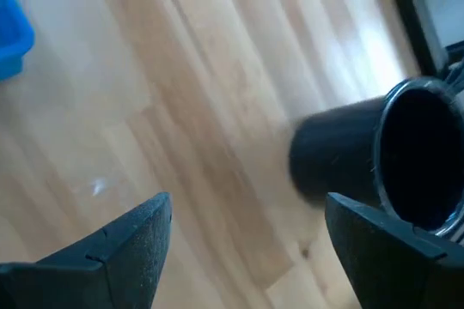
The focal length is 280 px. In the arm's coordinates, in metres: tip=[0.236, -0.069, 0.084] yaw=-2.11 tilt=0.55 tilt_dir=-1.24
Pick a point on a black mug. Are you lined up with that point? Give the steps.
Black mug: at (410, 159)
Where the gripper would land: (190, 188)
Error right in the image ≈ 0.167 m
Error up in the image ≈ 0.023 m
Image right, in the arm's axes = (cos(yaw), sin(yaw)) = (cos(-2.11), sin(-2.11)) = (-0.513, -0.858)
Image up, in the arm's axes = (-sin(yaw), cos(yaw)) = (0.858, -0.513)
Move = error right × image right + error up × image up = 0.167 × (-0.513, -0.858) + 0.023 × (0.858, -0.513) = (-0.066, -0.155) m
New position = tip + move = (0.236, -0.069) + (-0.066, -0.155) = (0.170, -0.224) m
Length of the move = √((-0.066)² + (-0.155)²) = 0.168 m
Lined up (within 0.02 m)? 0.168 ≥ 0.02, so no
